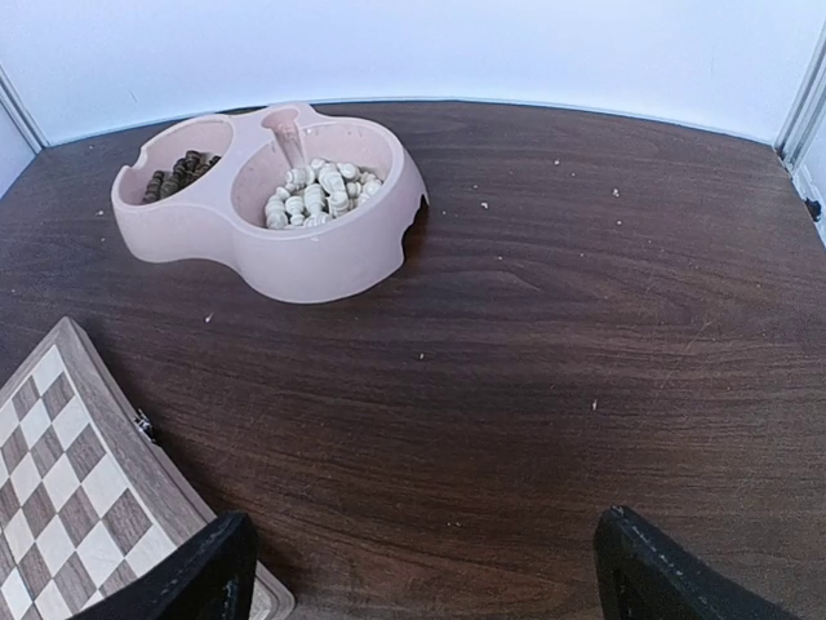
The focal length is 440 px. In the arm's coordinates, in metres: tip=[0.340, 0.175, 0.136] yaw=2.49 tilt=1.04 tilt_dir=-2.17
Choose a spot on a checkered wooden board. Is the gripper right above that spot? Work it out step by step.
Checkered wooden board: pixel (84, 532)
Going straight down, the gripper lands at: (452, 561)
Error right in the picture: about -0.215 m
Error up in the picture: about -0.010 m (measured parallel to the ground, though from here the point appears above the landing spot)
Picture right, in the arm's axes = (cos(yaw), sin(yaw)) = (cos(2.49), sin(2.49)) = (-0.795, 0.606)
Picture up, in the arm's axes = (-sin(yaw), cos(yaw)) = (-0.606, -0.795)
Move = error right * picture right + error up * picture up = -0.215 * (-0.795, 0.606) + (-0.010) * (-0.606, -0.795) = (0.177, -0.122) m
Target = tip + move = (0.340, 0.175) + (0.177, -0.122) = (0.517, 0.053) m
Distance to move = sqrt(0.177^2 + (-0.122)^2) = 0.215 m
Lined up (within 0.02 m)? 0.215 >= 0.02, so no
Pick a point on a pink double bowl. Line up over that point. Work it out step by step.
Pink double bowl: pixel (211, 220)
Going straight down, the gripper lands at: (452, 561)
Error right in the picture: about -0.162 m
Error up in the picture: about 0.214 m
Picture right, in the arm's axes = (cos(yaw), sin(yaw)) = (cos(2.49), sin(2.49)) = (-0.795, 0.606)
Picture up, in the arm's axes = (-sin(yaw), cos(yaw)) = (-0.606, -0.795)
Move = error right * picture right + error up * picture up = -0.162 * (-0.795, 0.606) + 0.214 * (-0.606, -0.795) = (-0.001, -0.268) m
Target = tip + move = (0.340, 0.175) + (-0.001, -0.268) = (0.339, -0.093) m
Distance to move = sqrt((-0.001)^2 + (-0.268)^2) = 0.268 m
Already lined up (within 0.02 m)? 0.268 >= 0.02, so no
